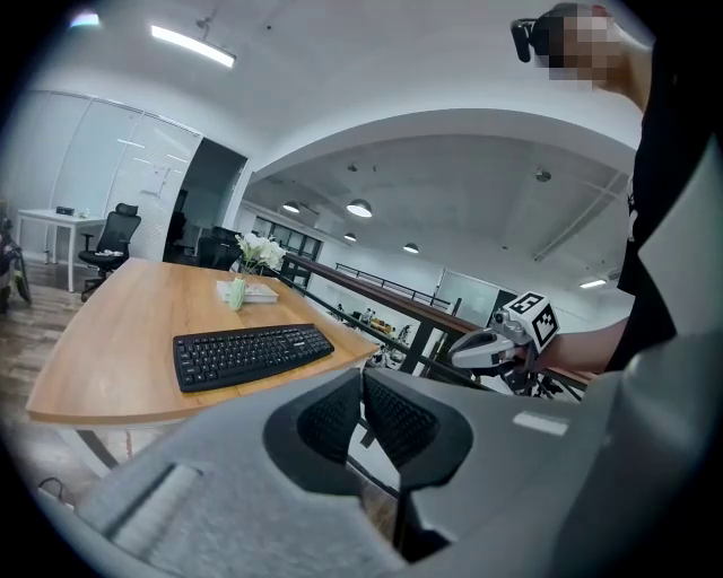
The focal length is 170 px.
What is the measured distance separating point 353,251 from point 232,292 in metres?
6.508

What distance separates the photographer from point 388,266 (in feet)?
21.653

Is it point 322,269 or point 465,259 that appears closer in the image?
point 322,269

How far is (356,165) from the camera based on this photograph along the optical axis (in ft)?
10.590

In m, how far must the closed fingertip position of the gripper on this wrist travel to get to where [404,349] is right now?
0.761

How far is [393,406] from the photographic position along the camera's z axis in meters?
0.072

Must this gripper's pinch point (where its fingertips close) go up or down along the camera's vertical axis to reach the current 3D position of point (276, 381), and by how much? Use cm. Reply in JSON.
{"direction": "down", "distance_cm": 17.4}

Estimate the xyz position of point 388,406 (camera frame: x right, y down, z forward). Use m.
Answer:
(0.014, 0.062, 0.076)

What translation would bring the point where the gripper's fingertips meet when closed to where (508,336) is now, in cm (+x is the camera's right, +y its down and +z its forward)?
(23.5, 3.0, 11.1)

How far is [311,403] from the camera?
0.061 meters

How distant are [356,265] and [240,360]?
674.5cm

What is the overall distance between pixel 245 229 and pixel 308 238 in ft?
7.751

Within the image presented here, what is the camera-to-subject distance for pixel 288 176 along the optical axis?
4337 millimetres

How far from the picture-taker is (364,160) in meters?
3.009

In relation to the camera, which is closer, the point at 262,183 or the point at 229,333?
the point at 229,333

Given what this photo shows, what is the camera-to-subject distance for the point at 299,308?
33.93 inches

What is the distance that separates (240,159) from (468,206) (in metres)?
4.577

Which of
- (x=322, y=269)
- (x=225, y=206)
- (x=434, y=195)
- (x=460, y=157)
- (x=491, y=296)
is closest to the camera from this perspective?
(x=322, y=269)

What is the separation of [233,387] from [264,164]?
3.187 meters

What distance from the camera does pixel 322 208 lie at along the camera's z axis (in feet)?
18.501

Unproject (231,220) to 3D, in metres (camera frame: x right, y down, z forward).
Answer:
(-2.272, -1.150, 2.461)

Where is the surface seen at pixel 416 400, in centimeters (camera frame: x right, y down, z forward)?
(2.3, 4.8, 6.2)

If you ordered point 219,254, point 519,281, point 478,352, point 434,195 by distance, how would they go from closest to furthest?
point 478,352 → point 219,254 → point 434,195 → point 519,281

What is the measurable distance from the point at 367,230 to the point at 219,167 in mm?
4847

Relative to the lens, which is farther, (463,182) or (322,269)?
(463,182)

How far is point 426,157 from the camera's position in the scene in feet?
7.903

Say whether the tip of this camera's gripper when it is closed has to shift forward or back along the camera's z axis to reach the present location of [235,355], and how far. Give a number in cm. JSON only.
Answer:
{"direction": "forward", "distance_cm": 22.5}
